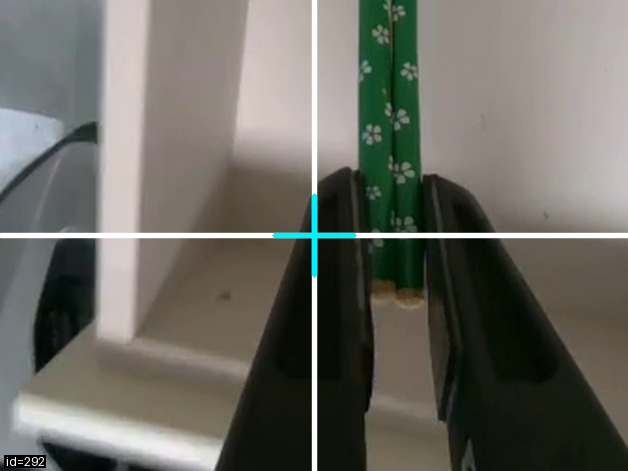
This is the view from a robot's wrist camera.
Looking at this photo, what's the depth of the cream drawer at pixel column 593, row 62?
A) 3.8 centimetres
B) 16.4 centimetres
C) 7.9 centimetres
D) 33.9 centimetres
D
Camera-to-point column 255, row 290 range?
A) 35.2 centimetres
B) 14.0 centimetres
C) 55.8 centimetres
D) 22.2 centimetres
A
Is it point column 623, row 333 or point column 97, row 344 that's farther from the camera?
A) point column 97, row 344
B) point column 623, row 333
B
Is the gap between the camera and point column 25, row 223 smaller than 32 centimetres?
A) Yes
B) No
B
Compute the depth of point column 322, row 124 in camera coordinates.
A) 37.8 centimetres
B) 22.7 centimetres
A
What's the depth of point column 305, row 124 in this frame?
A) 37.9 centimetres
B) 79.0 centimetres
A
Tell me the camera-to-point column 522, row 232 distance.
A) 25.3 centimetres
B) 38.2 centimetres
B
